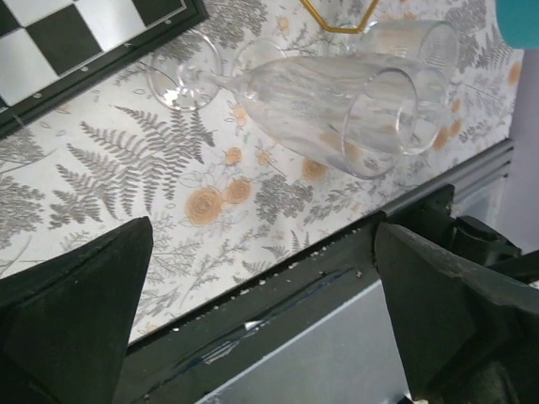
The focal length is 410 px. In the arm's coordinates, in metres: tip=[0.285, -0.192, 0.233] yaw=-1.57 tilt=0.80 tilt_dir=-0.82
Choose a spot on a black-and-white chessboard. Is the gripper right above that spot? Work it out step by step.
Black-and-white chessboard: pixel (3, 28)
Going straight down, the gripper lands at: (95, 126)
Error right in the picture ≈ -0.051 m
Error up in the picture ≈ 0.072 m
Picture right, in the arm's axes = (cos(yaw), sin(yaw)) = (cos(-1.57), sin(-1.57)) = (0.001, -1.000)
Picture up, in the arm's axes = (-sin(yaw), cos(yaw)) = (1.000, 0.001)
Move = error right × picture right + error up × picture up = -0.051 × (0.001, -1.000) + 0.072 × (1.000, 0.001) = (0.072, 0.051) m
Target = tip + move = (0.285, -0.192) + (0.072, 0.051) = (0.357, -0.141) m
Length of the move = √(0.072² + 0.051²) = 0.088 m
Lined up (within 0.02 m)? 0.088 ≥ 0.02, so no
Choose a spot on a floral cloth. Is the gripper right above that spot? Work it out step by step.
Floral cloth: pixel (116, 160)
Going straight down, the gripper lands at: (95, 126)
Error right in the picture ≈ 0.013 m
Error up in the picture ≈ -0.030 m
Picture right, in the arm's axes = (cos(yaw), sin(yaw)) = (cos(-1.57), sin(-1.57)) = (0.001, -1.000)
Picture up, in the arm's axes = (-sin(yaw), cos(yaw)) = (1.000, 0.001)
Move = error right × picture right + error up × picture up = 0.013 × (0.001, -1.000) + (-0.030) × (1.000, 0.001) = (-0.030, -0.013) m
Target = tip + move = (0.285, -0.192) + (-0.030, -0.013) = (0.255, -0.205) m
Length of the move = √((-0.030)² + (-0.013)²) = 0.033 m
Lined up (within 0.02 m)? 0.033 ≥ 0.02, so no
